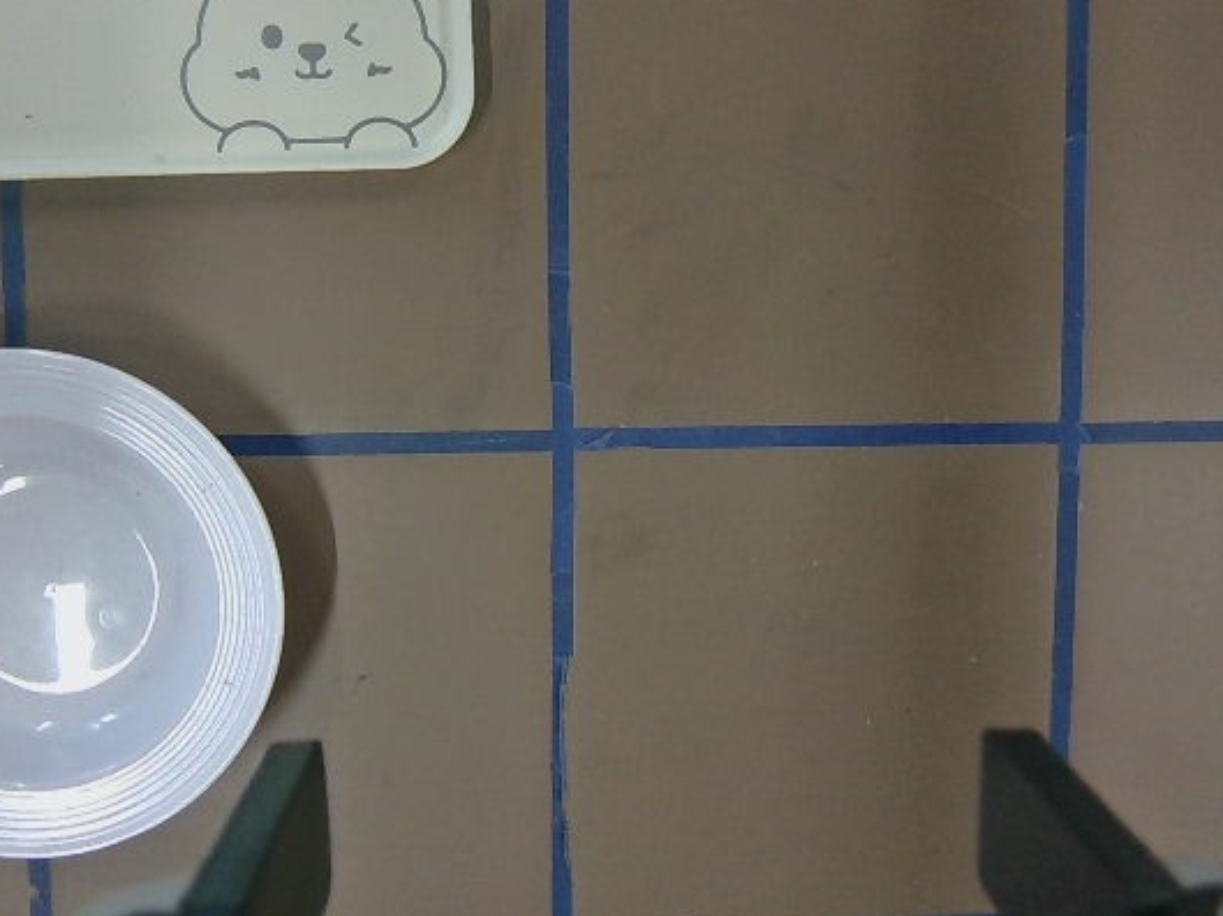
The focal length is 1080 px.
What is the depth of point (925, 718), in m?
0.51
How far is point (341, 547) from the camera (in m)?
0.50
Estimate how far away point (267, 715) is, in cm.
50.1
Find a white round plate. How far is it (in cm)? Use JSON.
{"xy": [42, 597], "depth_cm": 48.6}
